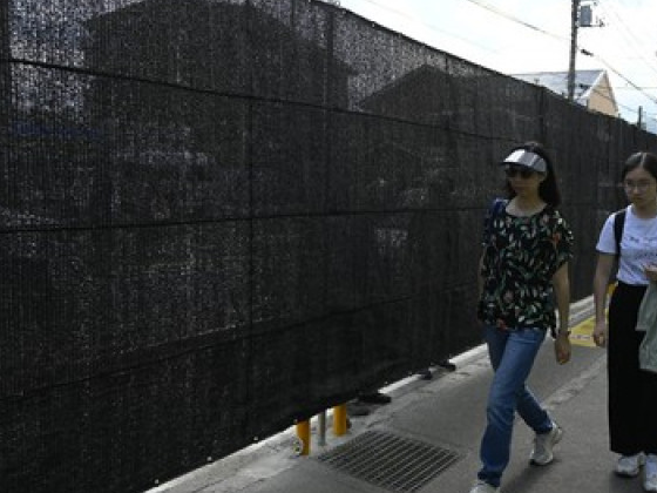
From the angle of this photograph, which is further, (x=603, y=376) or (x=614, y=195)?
(x=614, y=195)

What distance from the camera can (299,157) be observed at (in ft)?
12.3

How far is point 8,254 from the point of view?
239 centimetres

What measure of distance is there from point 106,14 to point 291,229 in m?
1.43

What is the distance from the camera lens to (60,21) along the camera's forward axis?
2.50 meters

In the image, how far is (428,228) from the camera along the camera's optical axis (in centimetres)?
512

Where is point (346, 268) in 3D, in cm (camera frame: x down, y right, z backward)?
(12, 10, -418)

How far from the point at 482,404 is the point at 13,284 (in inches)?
156

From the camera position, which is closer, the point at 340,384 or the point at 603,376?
the point at 340,384

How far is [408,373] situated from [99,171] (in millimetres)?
2902

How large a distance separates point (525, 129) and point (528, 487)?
12.1ft

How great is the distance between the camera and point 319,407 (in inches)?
160

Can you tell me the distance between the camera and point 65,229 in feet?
8.42

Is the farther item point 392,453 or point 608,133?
point 608,133

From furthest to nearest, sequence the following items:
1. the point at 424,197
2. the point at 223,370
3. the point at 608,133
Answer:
the point at 608,133, the point at 424,197, the point at 223,370

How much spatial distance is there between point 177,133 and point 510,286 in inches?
71.8

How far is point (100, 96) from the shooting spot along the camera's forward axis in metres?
2.66

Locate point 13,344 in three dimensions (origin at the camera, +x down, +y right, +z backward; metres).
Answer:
(0.32, -1.04, -2.43)

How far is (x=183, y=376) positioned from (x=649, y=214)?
2644mm

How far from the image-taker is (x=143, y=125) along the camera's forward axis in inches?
111

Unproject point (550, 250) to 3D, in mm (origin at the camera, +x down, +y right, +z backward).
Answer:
(20, 1107, -3726)

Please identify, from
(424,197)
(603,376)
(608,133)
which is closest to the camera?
(424,197)

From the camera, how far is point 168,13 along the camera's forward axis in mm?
2915
